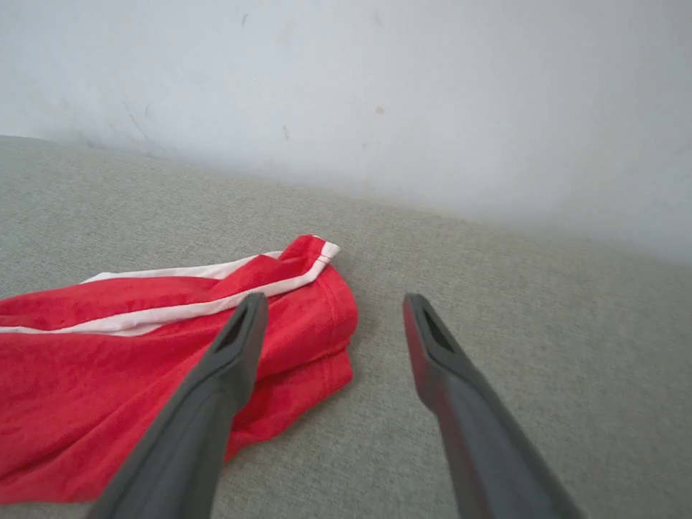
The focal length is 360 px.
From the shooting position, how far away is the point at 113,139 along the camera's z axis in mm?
585

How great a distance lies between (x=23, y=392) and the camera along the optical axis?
0.198 m

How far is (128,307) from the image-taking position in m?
0.237

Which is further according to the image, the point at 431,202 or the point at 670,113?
the point at 431,202

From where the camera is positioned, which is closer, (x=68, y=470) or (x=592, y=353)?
(x=68, y=470)

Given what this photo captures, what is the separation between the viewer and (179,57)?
42.4 cm

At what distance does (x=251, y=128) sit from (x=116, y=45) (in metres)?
0.200

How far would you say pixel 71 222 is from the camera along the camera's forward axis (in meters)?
0.332

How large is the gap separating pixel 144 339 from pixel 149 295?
36mm

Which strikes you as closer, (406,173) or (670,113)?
(670,113)

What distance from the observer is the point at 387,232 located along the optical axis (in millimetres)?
335

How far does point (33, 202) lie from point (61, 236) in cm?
8.6

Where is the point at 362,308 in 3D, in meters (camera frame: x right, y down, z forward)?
(0.011, 0.037, 0.268)

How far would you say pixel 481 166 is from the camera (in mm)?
401

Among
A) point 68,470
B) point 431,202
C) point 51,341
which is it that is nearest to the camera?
point 68,470

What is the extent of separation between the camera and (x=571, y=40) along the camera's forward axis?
28.7cm

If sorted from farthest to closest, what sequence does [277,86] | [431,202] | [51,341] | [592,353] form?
[431,202] > [277,86] > [592,353] > [51,341]

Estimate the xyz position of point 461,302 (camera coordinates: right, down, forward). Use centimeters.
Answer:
(8.7, 3.3, 27.5)

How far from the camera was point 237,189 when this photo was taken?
15.08 inches

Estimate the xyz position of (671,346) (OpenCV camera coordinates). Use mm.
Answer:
(236, 63, 257)

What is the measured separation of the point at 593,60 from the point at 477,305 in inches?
8.92

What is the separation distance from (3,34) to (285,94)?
46.7 centimetres

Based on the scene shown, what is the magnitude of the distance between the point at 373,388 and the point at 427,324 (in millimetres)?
145
